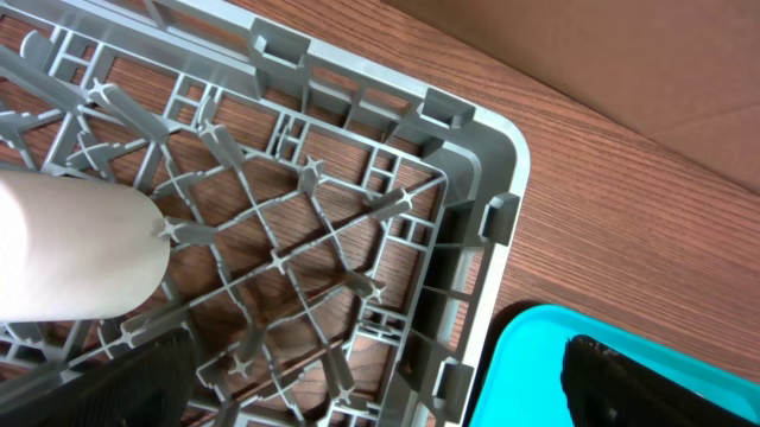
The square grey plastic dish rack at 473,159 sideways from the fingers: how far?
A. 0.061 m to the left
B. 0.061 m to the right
B. 0.061 m to the right
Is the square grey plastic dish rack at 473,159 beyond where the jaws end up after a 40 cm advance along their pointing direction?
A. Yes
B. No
B. No
